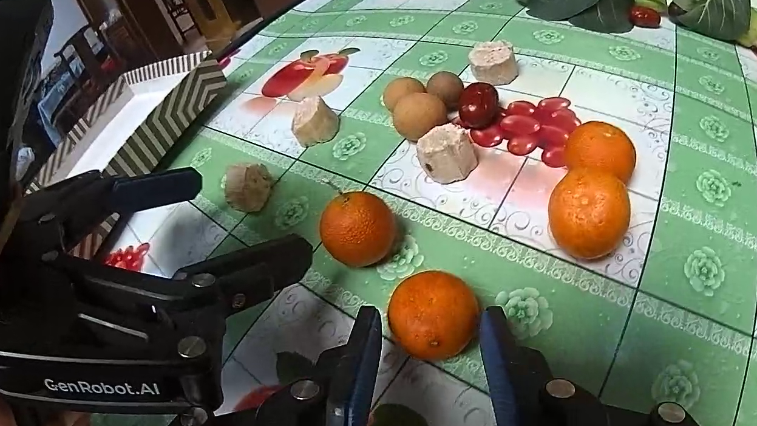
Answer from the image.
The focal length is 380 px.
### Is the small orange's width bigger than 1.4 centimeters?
Yes.

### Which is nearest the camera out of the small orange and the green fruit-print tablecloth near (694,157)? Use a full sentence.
Of the small orange and the green fruit-print tablecloth, nearest the camera position is the small orange.

